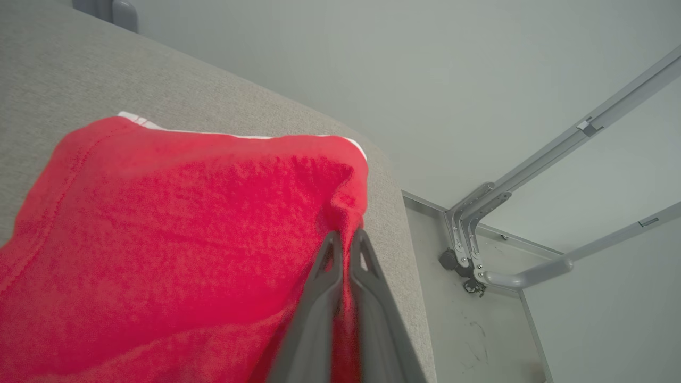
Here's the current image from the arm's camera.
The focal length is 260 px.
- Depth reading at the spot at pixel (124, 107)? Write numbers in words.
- Nineteen centimetres.
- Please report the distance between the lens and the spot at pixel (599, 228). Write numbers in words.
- Eighty-four centimetres.
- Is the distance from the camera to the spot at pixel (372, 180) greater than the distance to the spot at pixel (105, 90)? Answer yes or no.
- Yes.
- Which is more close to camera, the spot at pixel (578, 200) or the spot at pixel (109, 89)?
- The spot at pixel (109, 89).
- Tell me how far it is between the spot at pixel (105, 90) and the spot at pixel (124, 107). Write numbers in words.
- Two centimetres.
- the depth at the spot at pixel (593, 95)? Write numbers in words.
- Fifty-four centimetres.
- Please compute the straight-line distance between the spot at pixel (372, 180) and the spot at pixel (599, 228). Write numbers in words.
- Ninety-nine centimetres.
